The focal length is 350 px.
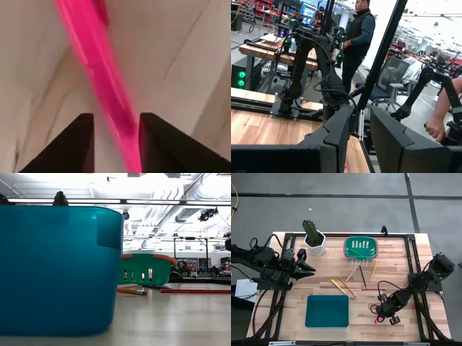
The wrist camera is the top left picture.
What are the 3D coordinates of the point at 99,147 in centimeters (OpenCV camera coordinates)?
(-0.6, 2.2, 12.8)

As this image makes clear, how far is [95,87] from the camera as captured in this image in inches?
4.56

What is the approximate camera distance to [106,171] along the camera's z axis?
0.13 meters

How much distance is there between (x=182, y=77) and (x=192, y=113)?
13mm

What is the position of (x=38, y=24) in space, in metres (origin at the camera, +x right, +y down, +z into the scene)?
(-0.027, -0.022, 0.120)

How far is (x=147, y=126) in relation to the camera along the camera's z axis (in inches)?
3.82

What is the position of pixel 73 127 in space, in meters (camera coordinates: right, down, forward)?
(-0.011, 0.011, 0.092)

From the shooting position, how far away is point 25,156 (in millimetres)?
131

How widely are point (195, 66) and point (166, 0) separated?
0.079ft

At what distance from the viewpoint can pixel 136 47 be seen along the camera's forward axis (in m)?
0.12

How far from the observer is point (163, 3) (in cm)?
11.6

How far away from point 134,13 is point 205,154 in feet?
0.18

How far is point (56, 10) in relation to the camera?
119mm

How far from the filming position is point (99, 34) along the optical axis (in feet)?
0.37

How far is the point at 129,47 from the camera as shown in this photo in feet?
0.39

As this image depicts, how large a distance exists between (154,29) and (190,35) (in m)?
0.01

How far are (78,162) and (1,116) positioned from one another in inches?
2.63
